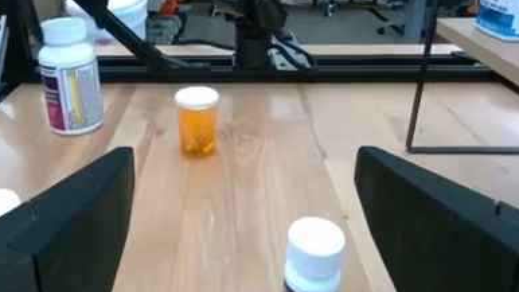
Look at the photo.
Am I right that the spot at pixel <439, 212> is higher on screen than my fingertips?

no

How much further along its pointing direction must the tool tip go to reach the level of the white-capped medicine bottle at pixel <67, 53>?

about 14.4 inches

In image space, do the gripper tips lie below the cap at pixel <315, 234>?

no

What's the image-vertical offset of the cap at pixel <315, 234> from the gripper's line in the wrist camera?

down 4.6 inches

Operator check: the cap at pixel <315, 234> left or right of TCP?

right

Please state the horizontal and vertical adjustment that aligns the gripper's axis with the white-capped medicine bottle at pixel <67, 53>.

left 6.3 inches; down 3.0 inches

